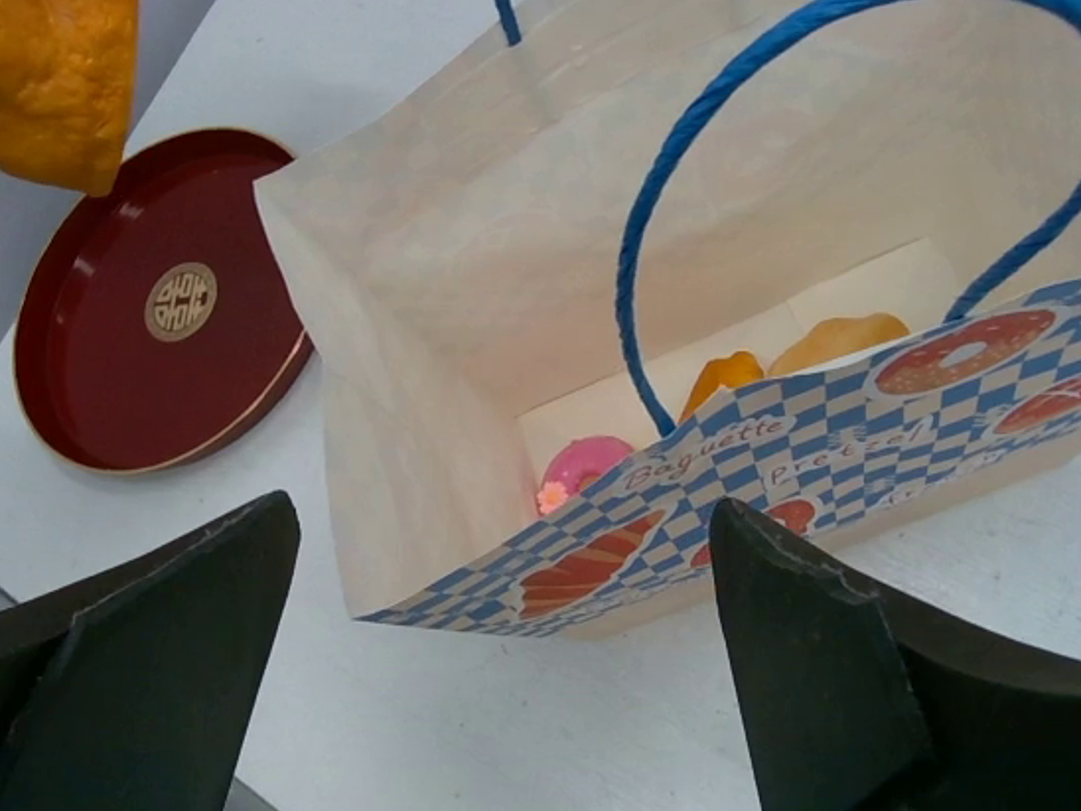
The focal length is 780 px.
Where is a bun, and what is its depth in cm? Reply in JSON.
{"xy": [837, 338], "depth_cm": 42.4}
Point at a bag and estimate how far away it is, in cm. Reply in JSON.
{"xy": [446, 239], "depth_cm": 31.9}
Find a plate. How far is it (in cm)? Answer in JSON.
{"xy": [162, 340], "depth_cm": 62.5}
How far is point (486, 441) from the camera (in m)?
0.419
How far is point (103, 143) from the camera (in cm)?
35.6
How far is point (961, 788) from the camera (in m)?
0.064
